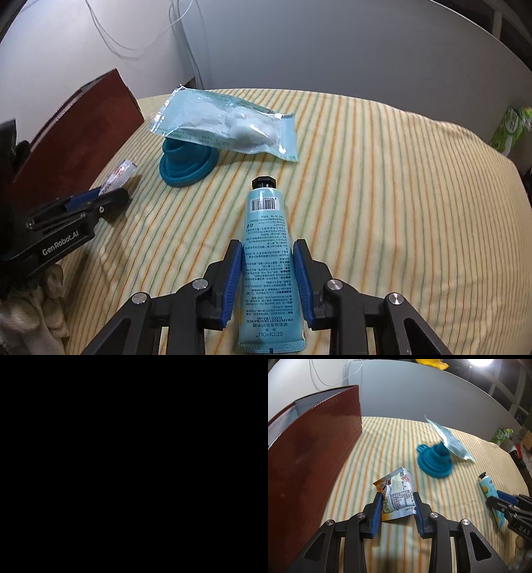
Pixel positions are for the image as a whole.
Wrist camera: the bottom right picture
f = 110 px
> Tell me the distance from the camera to pixel (479,503). (in millimeters)
132 millimetres
> How far off is pixel (351,411) from whoever took this picture in millimeters?
134 millimetres
> Measure pixel (421,397) to pixel (479,503), straight line. (in millimeters)
568 millimetres
> Who is nearer to the camera, pixel (421,397) or pixel (483,503)?
Pixel (483,503)
> What is the depth value of pixel (339,431) in millimeters?
118 millimetres
> How far back from the lens is pixel (444,393) in millimeters?
457 millimetres
> Depth reading at pixel (367,378) in millimeters?
399 millimetres
> Find the distance between pixel (444,393) and pixel (483,503). (in millimeters)
579 millimetres
